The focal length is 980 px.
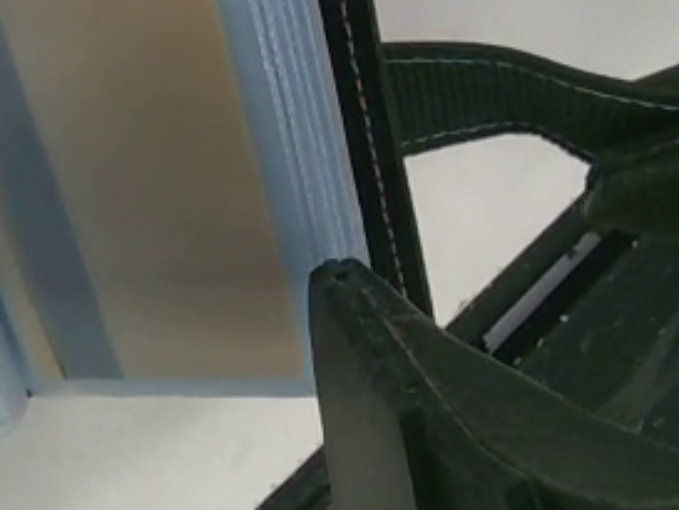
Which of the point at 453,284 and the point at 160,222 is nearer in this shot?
the point at 160,222

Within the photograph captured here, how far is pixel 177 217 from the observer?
157 mm

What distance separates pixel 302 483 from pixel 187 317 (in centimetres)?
10.8

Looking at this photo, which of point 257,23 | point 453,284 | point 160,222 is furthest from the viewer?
point 453,284

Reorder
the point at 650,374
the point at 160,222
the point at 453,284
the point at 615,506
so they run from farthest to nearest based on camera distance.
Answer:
1. the point at 650,374
2. the point at 453,284
3. the point at 160,222
4. the point at 615,506

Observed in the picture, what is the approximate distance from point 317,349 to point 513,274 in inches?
5.93

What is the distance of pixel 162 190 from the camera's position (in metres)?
0.154

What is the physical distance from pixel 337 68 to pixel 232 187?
0.083ft

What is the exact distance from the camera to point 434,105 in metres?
0.147

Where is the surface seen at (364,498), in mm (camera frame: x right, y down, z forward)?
(2, 28, 116)

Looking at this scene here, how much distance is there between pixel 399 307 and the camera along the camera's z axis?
12.0 centimetres

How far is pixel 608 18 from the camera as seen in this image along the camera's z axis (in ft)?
0.928

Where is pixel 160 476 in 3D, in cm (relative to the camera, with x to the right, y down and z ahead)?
(-4.1, 5.0, 22.2)

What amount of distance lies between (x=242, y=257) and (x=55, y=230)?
0.107ft

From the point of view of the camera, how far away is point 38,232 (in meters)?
0.162

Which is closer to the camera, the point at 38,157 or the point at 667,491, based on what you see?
the point at 667,491

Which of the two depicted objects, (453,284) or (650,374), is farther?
(650,374)

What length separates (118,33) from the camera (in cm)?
14.0

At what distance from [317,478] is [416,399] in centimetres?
17.9

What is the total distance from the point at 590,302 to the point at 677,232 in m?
0.176

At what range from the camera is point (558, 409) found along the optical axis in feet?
0.304

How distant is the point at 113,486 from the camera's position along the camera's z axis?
214 mm

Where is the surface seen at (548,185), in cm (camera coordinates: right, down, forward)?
(5.8, -2.0, 28.7)
